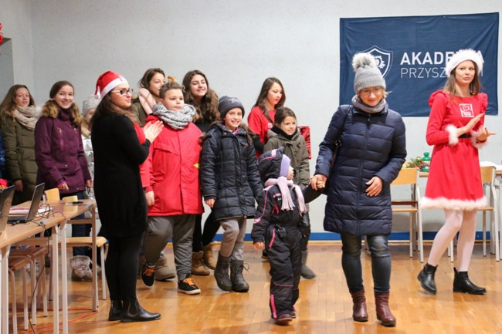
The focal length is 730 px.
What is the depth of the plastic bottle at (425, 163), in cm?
758.4
